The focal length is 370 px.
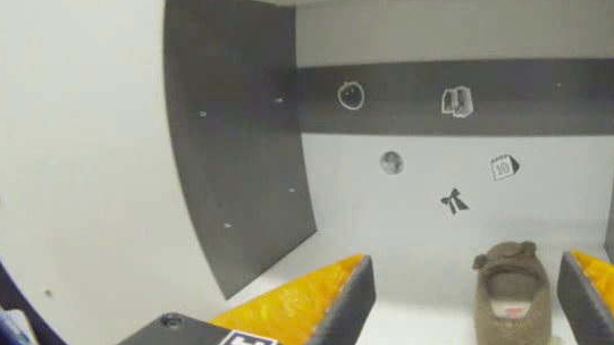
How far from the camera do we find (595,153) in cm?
38.3

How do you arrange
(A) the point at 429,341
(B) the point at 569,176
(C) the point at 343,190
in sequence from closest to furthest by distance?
(A) the point at 429,341
(B) the point at 569,176
(C) the point at 343,190

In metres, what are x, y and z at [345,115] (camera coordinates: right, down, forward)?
(0.061, -0.104, 0.577)

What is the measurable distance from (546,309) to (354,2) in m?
0.54

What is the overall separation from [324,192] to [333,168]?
56 millimetres

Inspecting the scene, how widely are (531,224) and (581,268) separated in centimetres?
43.4

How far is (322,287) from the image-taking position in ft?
0.44

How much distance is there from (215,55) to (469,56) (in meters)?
0.35

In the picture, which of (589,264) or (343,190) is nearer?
(589,264)

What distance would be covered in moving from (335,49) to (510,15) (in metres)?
0.28

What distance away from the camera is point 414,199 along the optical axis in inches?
21.98

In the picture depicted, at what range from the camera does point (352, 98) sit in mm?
561

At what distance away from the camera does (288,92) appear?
58.6 centimetres

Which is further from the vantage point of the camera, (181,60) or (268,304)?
(181,60)

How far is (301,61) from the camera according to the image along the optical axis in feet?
1.94

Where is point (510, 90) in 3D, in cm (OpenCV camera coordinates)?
(27.5, -12.7, 42.7)

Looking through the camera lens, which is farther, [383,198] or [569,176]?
[383,198]

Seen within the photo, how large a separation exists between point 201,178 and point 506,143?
16.37 inches

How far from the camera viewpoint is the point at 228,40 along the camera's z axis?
446 millimetres

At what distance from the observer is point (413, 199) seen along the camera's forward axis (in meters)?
0.56

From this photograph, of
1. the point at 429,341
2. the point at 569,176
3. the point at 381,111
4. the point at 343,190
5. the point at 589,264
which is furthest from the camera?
the point at 343,190

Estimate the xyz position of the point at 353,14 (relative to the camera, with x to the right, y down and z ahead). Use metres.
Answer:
(0.058, -0.278, 0.520)

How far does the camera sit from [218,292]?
448mm
